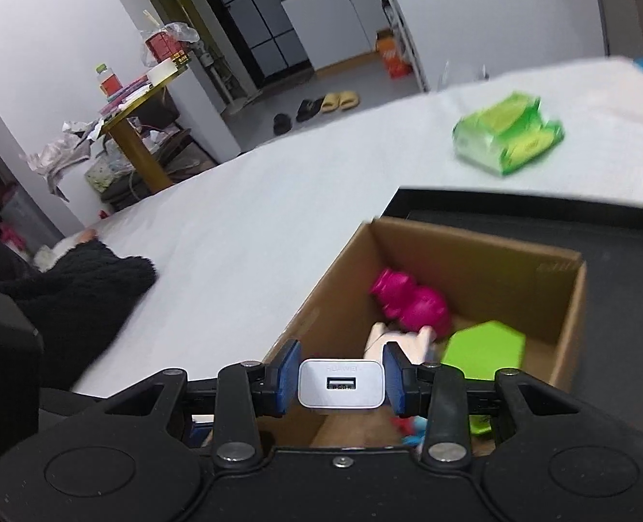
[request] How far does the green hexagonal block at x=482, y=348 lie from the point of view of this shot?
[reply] Approximately 7.4 inches
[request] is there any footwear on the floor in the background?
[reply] Yes, there is
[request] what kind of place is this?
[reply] It's an indoor room with a large white-covered surface and a cluttered table off to the side.
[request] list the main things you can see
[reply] A white USB charger in the gripper, a cardboard box with pink and green objects, a green plastic packet, a dark tray, a dark fuzzy item and some footwear.
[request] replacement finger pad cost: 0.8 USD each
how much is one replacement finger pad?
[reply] 0.8 USD
